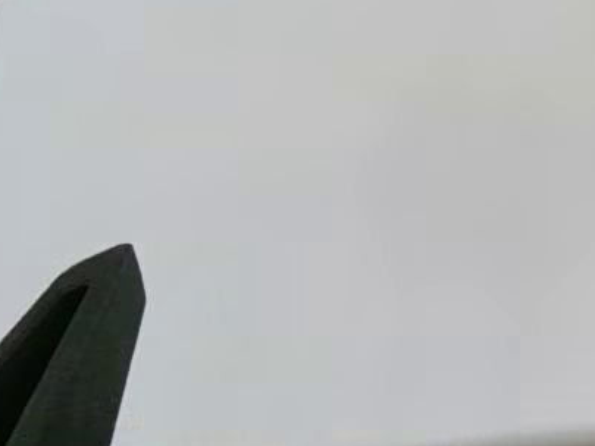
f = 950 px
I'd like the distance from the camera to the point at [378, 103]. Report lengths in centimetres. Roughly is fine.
40 cm from the camera.
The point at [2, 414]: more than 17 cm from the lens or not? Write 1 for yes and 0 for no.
0
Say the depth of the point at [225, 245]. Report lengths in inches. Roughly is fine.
The depth is 15 in.
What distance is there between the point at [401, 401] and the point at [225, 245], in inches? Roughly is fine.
Close to 4 in.
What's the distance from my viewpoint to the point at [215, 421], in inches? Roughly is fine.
That's 13 in.
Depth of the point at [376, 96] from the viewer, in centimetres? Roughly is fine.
Approximately 40 cm.
